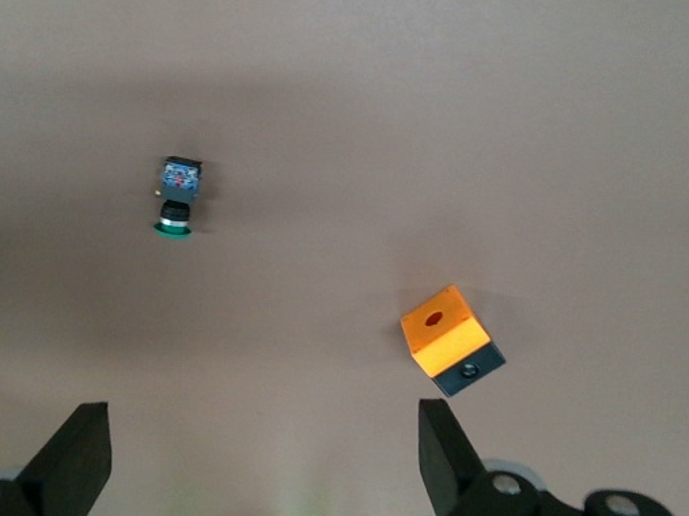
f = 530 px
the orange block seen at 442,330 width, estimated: 2.8 inches.
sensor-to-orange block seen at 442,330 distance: 20.6 inches.
